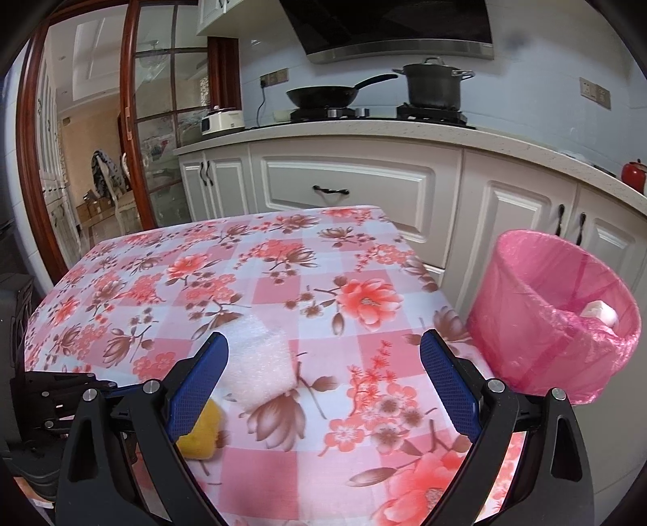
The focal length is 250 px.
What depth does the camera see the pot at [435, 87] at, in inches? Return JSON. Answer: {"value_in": 22.2}
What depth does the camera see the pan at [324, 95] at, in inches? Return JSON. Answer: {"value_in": 31.0}
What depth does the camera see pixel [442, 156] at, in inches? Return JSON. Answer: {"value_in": 19.1}
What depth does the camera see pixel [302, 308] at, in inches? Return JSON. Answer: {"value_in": 10.7}
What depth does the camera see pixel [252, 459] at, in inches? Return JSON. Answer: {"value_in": 5.3}
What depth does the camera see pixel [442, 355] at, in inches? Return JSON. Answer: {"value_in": 3.5}
